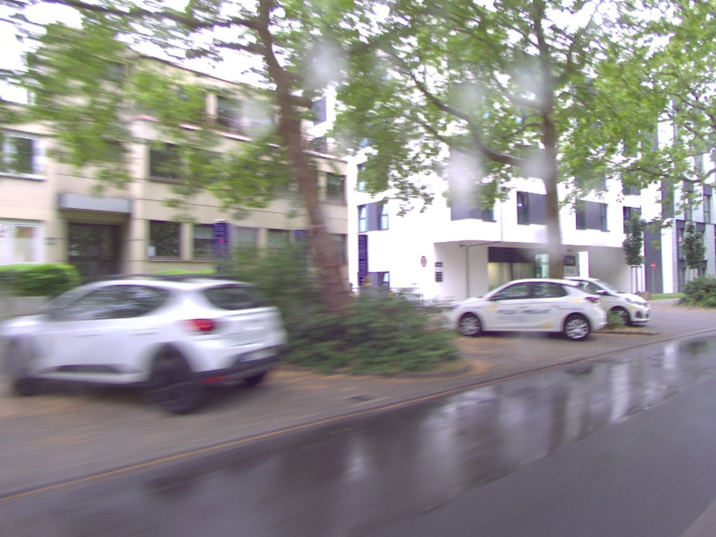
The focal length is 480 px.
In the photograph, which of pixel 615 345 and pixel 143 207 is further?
pixel 143 207

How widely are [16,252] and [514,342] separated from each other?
51.3ft

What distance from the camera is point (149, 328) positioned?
5800mm

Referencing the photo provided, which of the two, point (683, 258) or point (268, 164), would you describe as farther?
point (683, 258)

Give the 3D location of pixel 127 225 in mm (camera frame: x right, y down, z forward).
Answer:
(-8482, -1529, 18128)

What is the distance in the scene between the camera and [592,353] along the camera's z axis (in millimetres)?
9390

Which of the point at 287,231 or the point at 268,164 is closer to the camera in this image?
the point at 287,231

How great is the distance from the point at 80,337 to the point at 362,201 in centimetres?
3041

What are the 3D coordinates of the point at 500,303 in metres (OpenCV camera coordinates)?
(3.58, 0.84, 11.93)

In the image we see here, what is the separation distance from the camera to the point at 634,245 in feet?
108

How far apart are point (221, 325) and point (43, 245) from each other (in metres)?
13.9

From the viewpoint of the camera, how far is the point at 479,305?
477 inches

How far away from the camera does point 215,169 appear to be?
1360 cm

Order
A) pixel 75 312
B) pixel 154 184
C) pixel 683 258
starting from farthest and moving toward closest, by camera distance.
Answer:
pixel 683 258 → pixel 154 184 → pixel 75 312

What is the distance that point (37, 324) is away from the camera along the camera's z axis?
6532 millimetres

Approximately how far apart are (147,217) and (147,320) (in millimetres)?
13010

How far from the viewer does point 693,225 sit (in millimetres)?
37171

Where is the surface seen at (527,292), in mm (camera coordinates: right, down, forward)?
(4223, 560, 11802)

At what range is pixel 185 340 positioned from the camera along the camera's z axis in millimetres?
5595

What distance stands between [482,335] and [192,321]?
8.46m

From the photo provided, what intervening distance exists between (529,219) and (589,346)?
2264 cm

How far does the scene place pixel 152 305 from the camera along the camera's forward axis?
19.7 ft

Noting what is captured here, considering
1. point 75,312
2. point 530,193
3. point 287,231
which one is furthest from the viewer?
point 530,193
